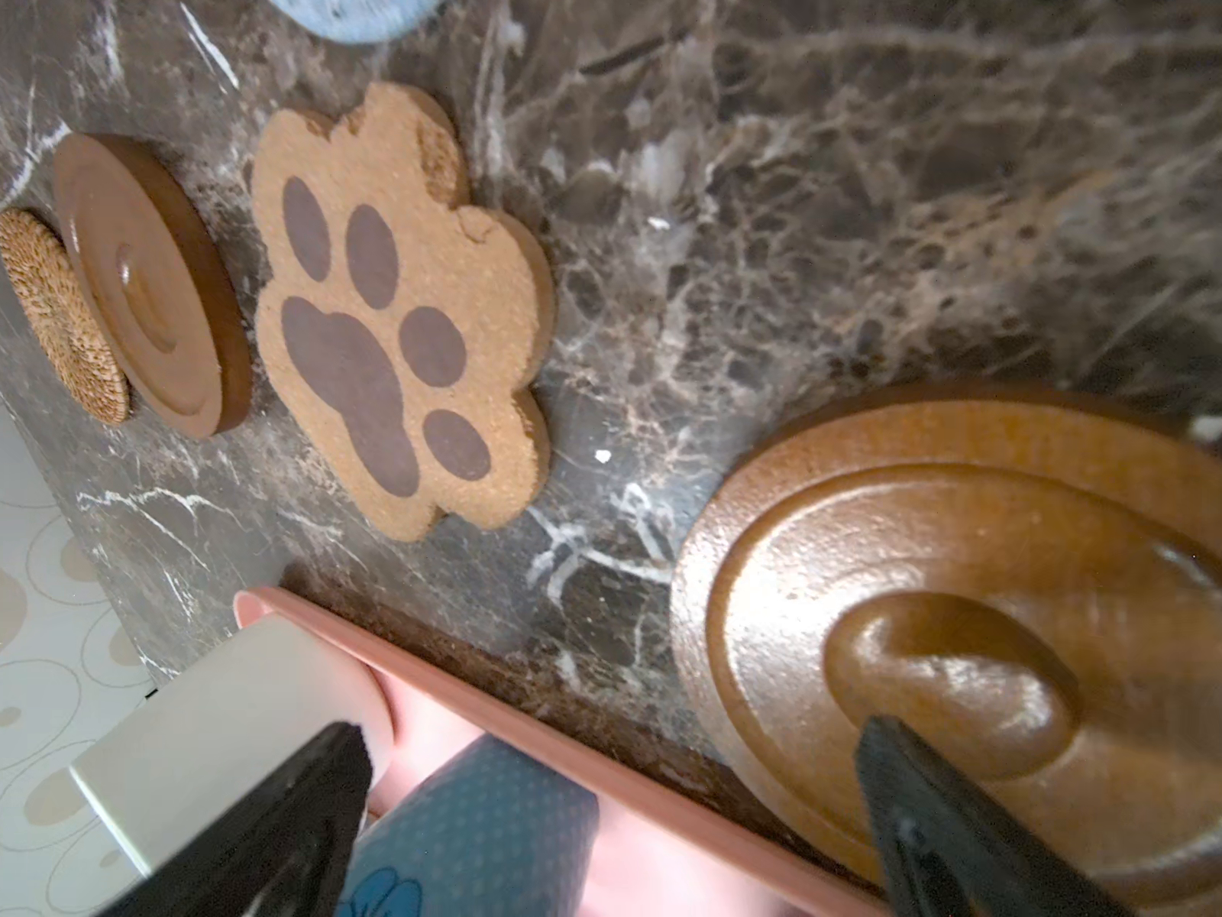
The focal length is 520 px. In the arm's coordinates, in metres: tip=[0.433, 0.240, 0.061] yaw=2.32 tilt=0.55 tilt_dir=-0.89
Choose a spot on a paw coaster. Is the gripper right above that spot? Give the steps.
Paw coaster: at (408, 297)
Spot straight below the gripper: (681, 631)
Offset right in the image ≈ -0.082 m
Offset up in the image ≈ 0.064 m
Image right, in the arm's axes = (cos(yaw), sin(yaw)) = (cos(2.32), sin(2.32)) = (-0.681, 0.732)
Image up, in the arm's axes = (-sin(yaw), cos(yaw)) = (-0.732, -0.681)
Move = offset right * image right + offset up * image up = -0.082 * (-0.681, 0.732) + 0.064 * (-0.732, -0.681) = (0.009, -0.104) m
New position = tip + move = (0.433, 0.240) + (0.009, -0.104) = (0.442, 0.136) m
Length of the move = sqrt(0.009^2 + (-0.104)^2) = 0.104 m
Lined up (within 0.02 m)? 0.104 >= 0.02, so no
